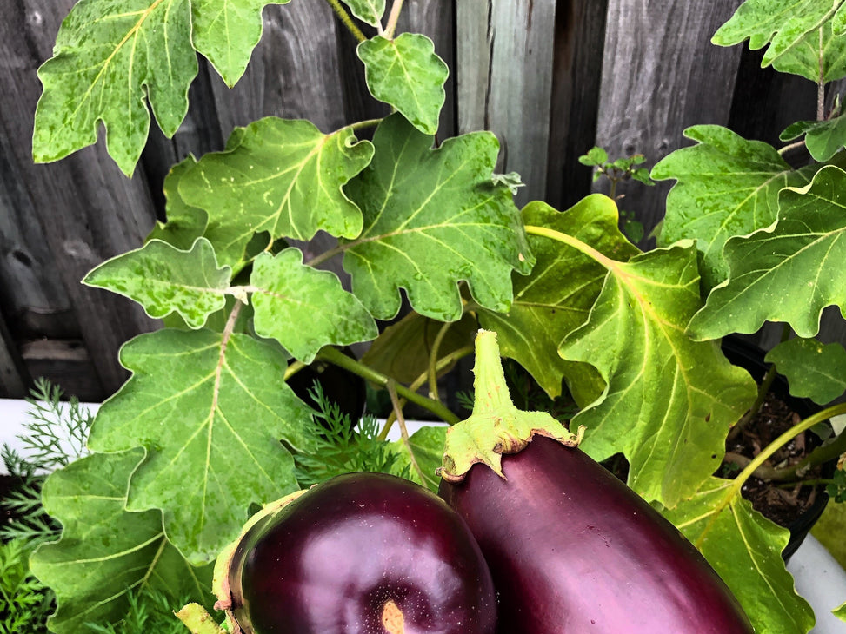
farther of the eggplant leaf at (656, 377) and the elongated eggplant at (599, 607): the eggplant leaf
